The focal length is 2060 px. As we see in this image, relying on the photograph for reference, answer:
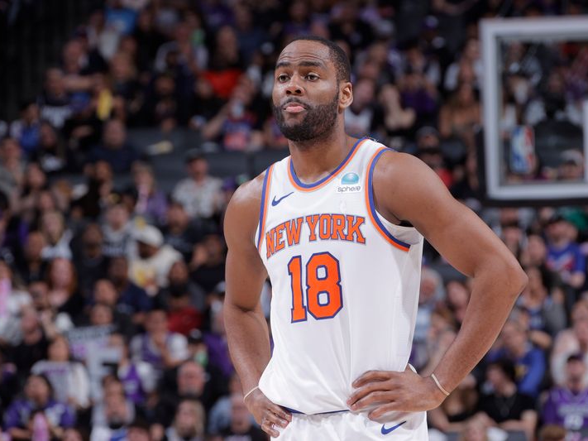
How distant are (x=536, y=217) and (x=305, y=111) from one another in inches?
612

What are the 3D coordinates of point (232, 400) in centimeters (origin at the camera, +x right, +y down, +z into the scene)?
(-54, 160, 1834)

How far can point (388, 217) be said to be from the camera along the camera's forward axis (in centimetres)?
704

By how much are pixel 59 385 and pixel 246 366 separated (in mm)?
11445

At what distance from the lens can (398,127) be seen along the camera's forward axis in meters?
24.7

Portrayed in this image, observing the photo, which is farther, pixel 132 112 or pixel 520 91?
pixel 132 112

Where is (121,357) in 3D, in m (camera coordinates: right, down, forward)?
(-1.65, 1.30, 19.70)

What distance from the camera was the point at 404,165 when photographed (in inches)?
275

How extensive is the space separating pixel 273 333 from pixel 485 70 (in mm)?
10012

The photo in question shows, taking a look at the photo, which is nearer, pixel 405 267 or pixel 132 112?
pixel 405 267

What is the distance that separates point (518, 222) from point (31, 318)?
5.30 metres

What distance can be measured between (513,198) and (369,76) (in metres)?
8.72

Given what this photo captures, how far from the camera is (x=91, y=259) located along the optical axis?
22.0 metres

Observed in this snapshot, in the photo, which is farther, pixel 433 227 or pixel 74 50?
pixel 74 50

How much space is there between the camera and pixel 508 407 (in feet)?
61.3

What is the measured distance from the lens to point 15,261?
2252cm

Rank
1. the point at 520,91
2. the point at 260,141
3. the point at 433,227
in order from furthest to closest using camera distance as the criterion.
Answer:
the point at 260,141
the point at 520,91
the point at 433,227

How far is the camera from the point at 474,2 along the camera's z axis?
92.9 feet

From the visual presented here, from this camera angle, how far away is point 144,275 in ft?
71.4

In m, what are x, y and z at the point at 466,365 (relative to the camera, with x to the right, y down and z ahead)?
(0.57, 0.48, 6.88)

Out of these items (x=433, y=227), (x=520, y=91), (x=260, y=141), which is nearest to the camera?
(x=433, y=227)

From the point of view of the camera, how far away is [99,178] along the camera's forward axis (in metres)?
23.7

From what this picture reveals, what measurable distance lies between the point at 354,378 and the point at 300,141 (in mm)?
908
